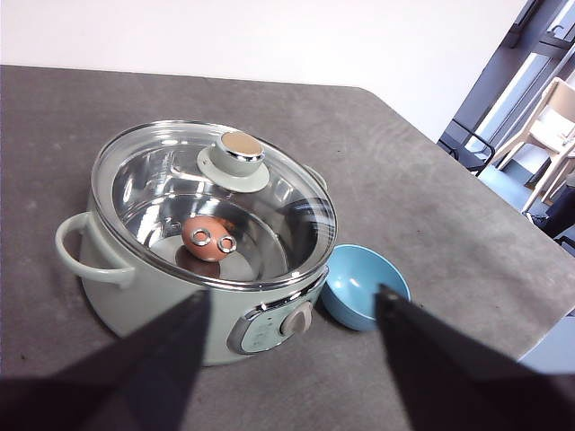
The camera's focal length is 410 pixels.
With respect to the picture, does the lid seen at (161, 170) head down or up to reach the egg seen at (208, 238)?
Down
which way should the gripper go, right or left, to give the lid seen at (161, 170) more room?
Right
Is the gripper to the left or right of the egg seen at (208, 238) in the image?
Right
